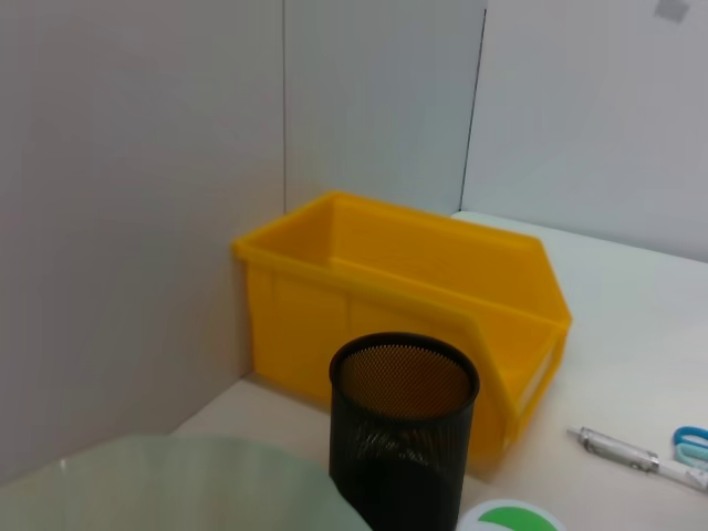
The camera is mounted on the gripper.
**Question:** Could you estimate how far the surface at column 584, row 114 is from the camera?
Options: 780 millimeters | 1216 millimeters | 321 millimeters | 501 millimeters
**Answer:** 780 millimeters

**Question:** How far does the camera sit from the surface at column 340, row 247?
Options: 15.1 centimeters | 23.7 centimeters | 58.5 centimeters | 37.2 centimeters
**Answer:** 58.5 centimeters

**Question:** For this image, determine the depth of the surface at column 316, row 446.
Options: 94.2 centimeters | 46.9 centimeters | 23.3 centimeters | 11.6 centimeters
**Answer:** 46.9 centimeters

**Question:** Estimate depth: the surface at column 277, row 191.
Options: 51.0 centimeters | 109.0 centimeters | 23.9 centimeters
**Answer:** 51.0 centimeters

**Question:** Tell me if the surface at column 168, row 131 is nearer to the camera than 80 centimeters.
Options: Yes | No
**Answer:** Yes

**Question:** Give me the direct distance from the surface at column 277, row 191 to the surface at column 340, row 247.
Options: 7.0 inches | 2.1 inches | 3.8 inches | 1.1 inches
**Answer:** 3.8 inches

